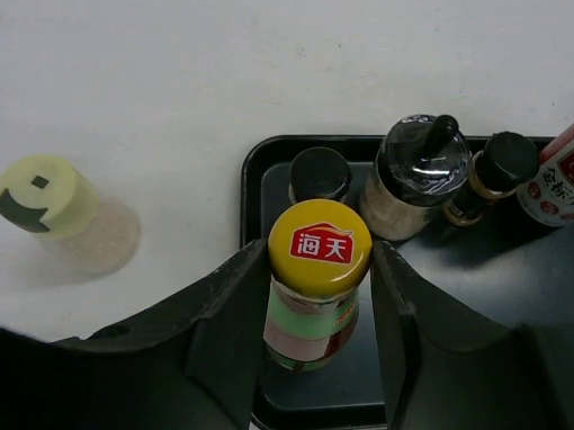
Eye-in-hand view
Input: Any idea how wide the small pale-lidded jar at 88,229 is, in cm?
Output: Maybe 5.3 centimetres.
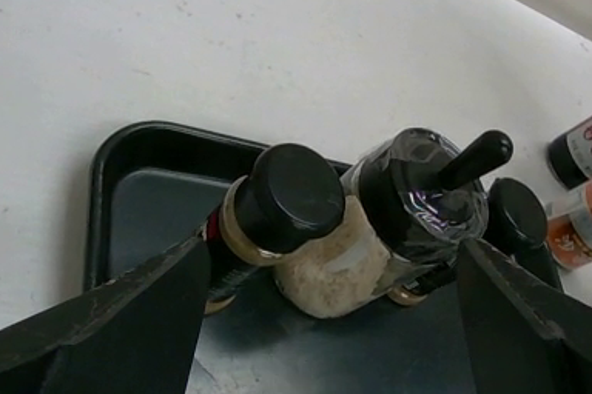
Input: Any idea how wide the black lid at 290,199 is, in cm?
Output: Maybe 4.4 centimetres.
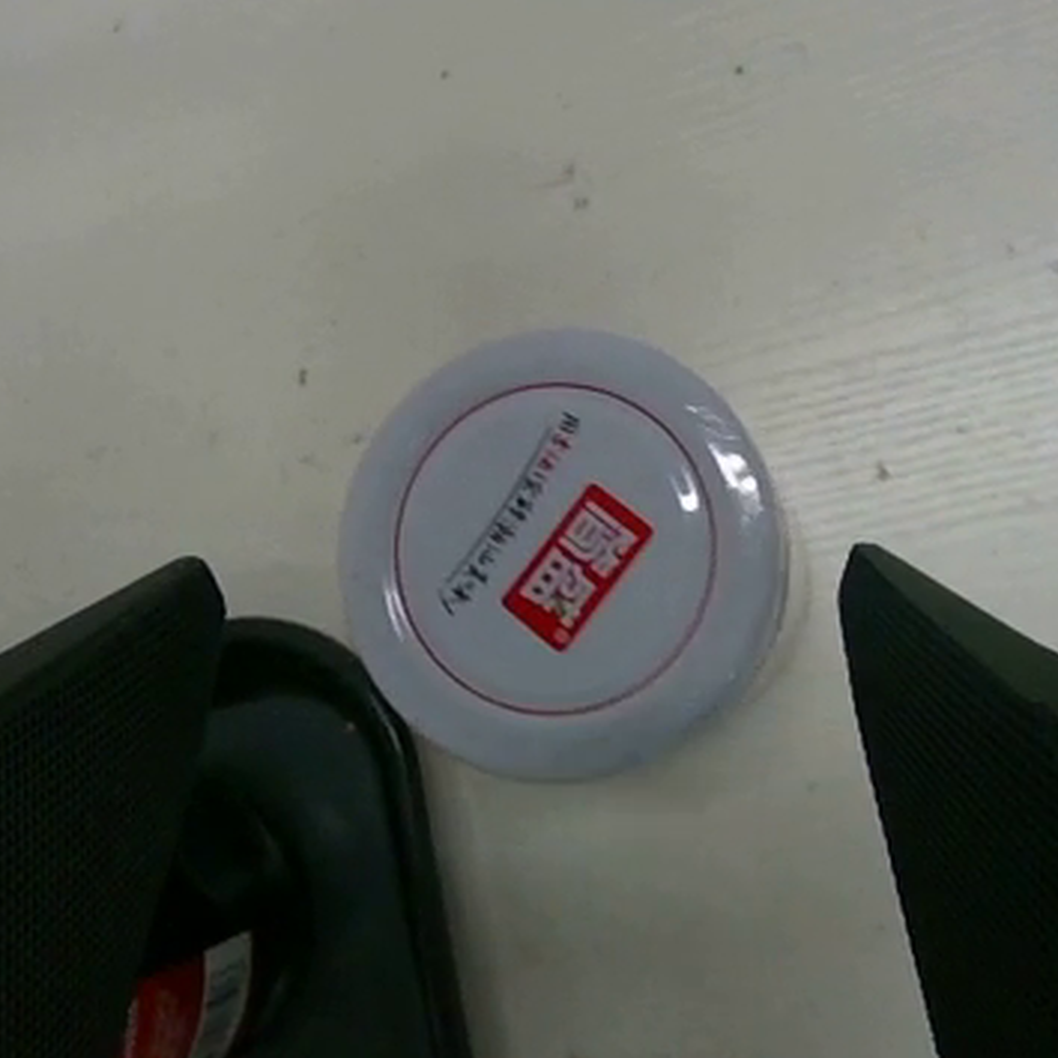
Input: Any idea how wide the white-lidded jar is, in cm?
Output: Maybe 6.0 centimetres.
